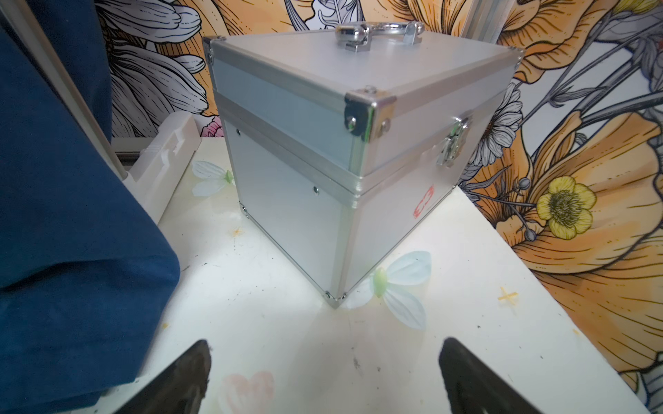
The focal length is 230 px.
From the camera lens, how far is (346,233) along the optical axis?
0.467 feet

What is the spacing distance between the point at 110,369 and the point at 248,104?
186 mm

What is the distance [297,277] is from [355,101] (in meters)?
0.163

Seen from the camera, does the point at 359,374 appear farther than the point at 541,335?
No

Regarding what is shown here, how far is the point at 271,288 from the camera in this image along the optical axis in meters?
0.213

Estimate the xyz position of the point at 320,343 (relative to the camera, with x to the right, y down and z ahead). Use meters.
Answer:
(-0.004, 0.094, 0.184)

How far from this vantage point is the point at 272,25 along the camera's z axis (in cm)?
32.8

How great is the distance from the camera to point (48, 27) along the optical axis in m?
0.158

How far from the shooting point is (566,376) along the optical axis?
179mm

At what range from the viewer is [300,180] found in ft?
0.501

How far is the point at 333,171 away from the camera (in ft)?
0.412

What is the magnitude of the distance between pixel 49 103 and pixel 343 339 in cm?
24.6

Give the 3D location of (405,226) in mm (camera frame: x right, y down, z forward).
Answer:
(80, 9, 231)

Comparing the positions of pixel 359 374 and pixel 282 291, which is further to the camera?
pixel 282 291

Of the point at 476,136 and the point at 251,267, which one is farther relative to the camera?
the point at 476,136

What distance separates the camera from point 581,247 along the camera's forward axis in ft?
0.821

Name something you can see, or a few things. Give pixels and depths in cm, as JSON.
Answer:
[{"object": "metal case", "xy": [304, 143], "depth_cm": 13.3}]

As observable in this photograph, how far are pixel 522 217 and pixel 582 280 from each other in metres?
0.091
